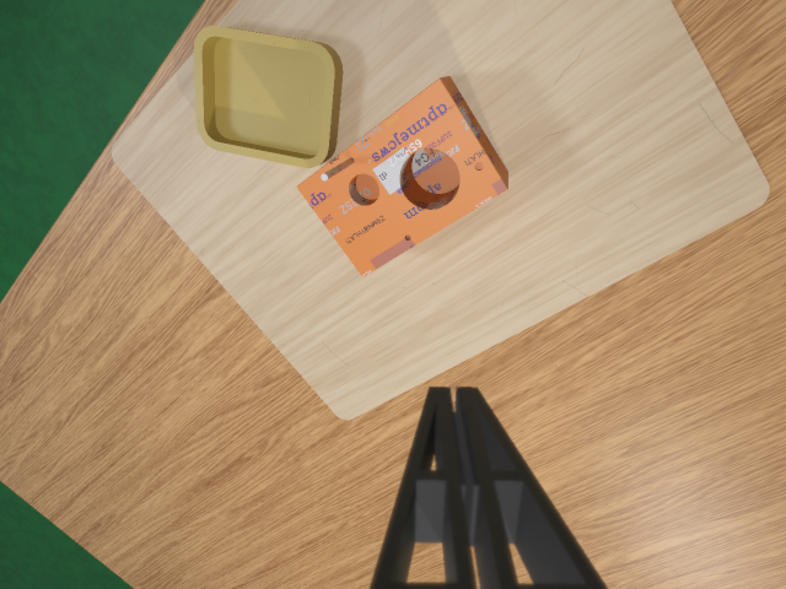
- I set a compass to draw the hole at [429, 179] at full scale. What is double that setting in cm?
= 4.5
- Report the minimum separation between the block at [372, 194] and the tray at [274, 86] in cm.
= 0.5
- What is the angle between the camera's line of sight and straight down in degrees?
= 28
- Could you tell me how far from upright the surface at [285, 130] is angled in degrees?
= 90
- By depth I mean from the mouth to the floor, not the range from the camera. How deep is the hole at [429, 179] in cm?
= 5.1
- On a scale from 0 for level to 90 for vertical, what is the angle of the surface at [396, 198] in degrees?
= 1
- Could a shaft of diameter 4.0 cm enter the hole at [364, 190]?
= no
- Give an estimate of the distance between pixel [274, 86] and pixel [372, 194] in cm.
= 12.8
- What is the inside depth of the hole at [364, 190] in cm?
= 2.0
